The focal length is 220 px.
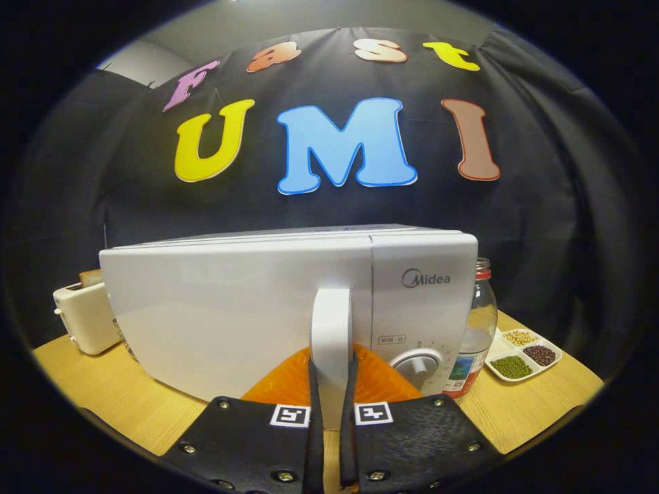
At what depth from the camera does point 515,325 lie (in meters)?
0.322

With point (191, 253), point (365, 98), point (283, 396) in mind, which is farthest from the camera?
point (365, 98)

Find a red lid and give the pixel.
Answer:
(484,274)

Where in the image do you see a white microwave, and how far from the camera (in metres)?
(244,302), 0.147 metres

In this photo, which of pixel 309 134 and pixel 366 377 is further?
pixel 309 134

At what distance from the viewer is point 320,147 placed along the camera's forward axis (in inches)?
19.92

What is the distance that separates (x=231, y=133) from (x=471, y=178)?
67.5 centimetres

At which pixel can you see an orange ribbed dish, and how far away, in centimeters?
(382, 380), 9.0 centimeters

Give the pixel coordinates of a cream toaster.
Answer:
(83, 319)

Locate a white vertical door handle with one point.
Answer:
[331,322]

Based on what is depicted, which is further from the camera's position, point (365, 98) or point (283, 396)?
point (365, 98)

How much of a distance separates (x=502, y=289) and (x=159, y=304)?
0.707m

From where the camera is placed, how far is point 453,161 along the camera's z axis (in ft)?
1.518

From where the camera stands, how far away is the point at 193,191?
0.565m

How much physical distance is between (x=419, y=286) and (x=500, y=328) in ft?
1.243

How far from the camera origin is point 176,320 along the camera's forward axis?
157 mm

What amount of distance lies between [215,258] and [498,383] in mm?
393

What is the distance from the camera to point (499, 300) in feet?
1.561

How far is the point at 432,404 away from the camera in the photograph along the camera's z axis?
0.194 ft

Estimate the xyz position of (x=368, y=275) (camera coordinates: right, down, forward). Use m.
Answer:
(0.024, 0.020, 0.135)

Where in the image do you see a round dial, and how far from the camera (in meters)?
[417, 360], 0.132 meters

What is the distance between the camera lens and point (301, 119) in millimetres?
507

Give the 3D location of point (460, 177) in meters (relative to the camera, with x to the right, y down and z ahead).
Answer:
(0.322, -0.202, 0.466)
